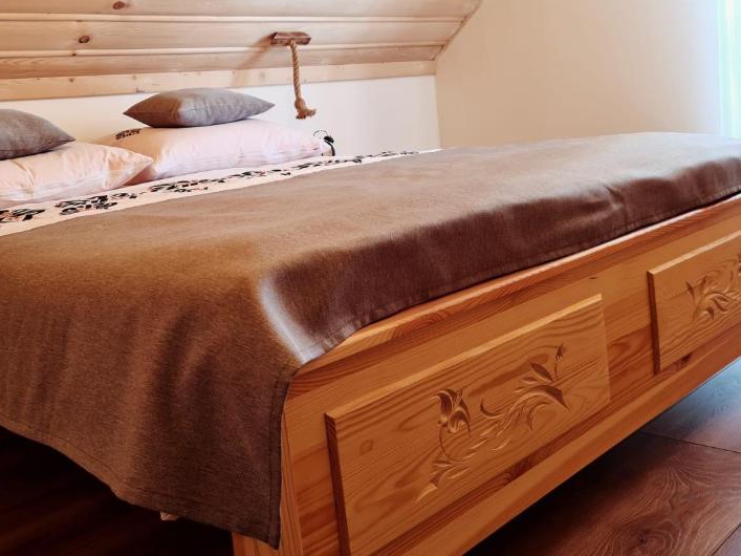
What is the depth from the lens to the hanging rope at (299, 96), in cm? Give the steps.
Edges: (294, 41), (306, 119)
Real size across the view ≈ 34.5 cm
Size in the image = √((306 - 294)² + (119 - 41)²) = 79 px
Focal length ≈ 830 px
Distance from the camera = focal length × real size / size in the image = 830 × 34.5 / 79 = 362.5 cm
